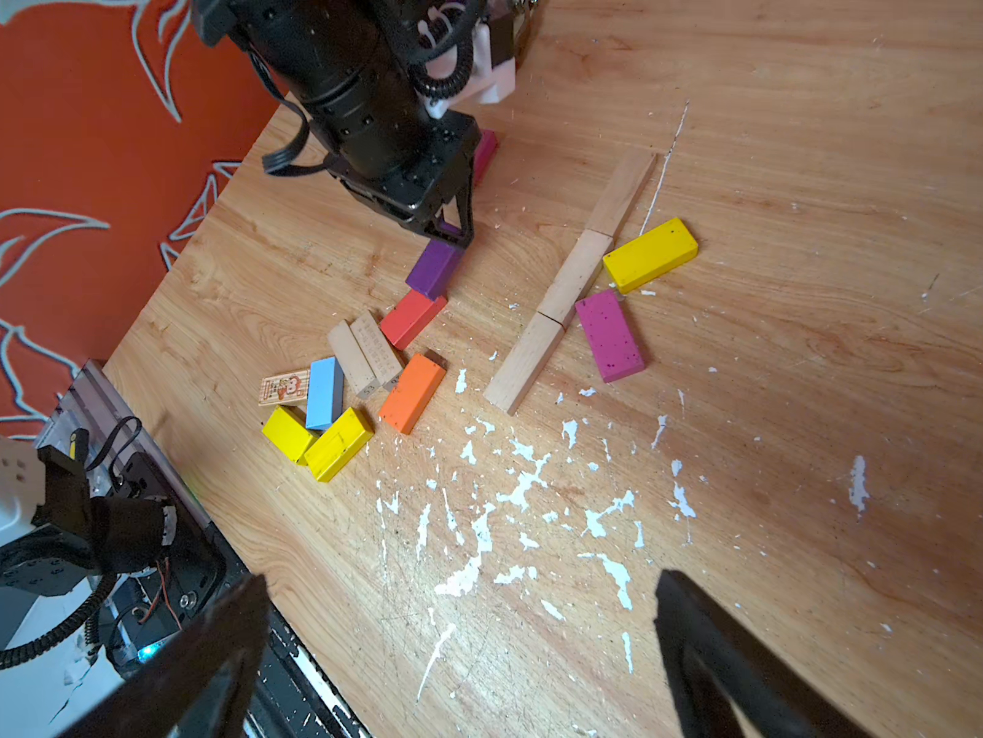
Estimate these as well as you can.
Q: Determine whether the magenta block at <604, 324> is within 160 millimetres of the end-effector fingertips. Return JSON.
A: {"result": false}
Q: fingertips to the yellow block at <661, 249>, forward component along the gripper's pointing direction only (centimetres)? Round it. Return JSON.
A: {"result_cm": 25}
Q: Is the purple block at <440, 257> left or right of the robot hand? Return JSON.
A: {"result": "left"}
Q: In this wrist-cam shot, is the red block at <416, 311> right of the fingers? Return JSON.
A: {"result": false}
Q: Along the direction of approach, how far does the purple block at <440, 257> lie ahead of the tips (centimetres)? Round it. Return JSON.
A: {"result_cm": 30}
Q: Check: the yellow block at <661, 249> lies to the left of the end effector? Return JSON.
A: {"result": false}
